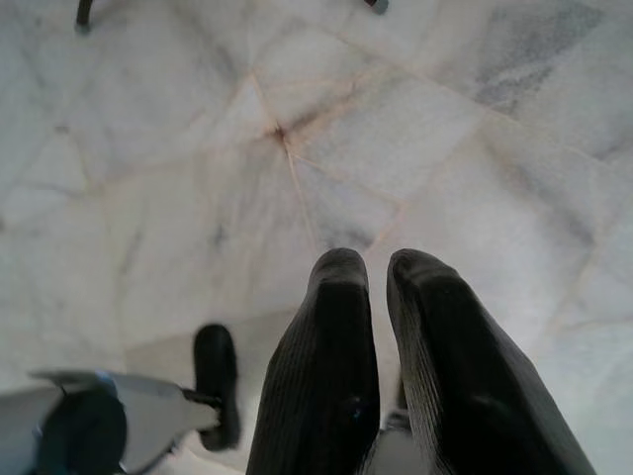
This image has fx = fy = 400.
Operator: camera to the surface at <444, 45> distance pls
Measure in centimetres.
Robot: 72.5 centimetres
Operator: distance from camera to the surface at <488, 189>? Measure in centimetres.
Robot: 66.1 centimetres
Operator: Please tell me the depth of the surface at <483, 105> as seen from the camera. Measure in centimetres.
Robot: 69.1 centimetres
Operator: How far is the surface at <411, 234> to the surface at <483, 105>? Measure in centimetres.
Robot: 26.1 centimetres
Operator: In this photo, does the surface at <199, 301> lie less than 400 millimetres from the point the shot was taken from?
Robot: Nope
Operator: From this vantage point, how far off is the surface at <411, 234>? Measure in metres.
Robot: 0.665 metres
